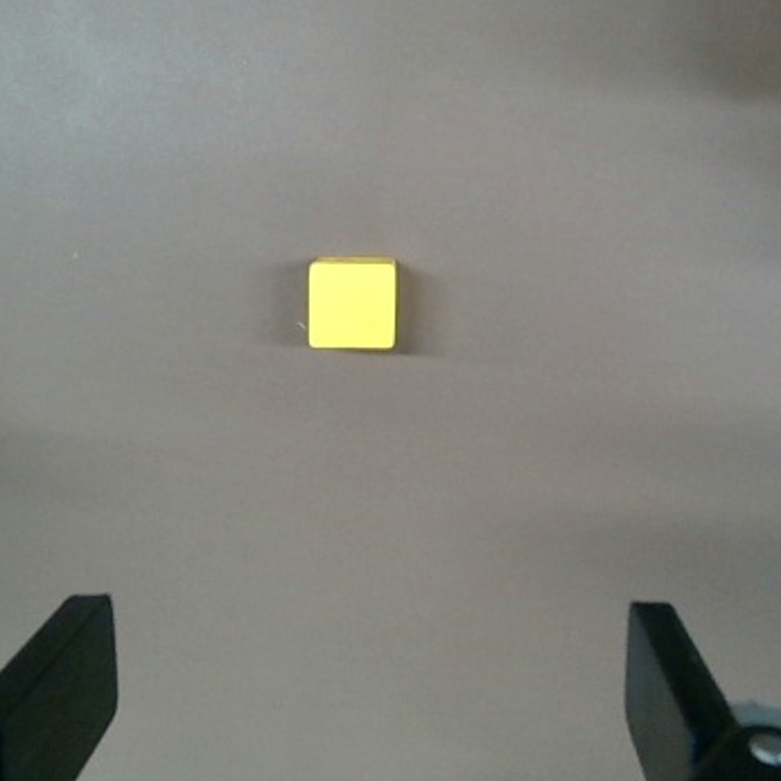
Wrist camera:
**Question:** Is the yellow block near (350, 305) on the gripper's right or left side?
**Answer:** Left, that's it.

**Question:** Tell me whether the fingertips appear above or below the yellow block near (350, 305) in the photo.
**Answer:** In the photo, the fingertips are below the yellow block near (350, 305).

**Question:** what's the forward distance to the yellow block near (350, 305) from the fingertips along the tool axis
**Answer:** Around 34.0 cm to go.

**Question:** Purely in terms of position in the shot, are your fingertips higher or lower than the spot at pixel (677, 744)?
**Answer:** The fingertips are higher in the shot.

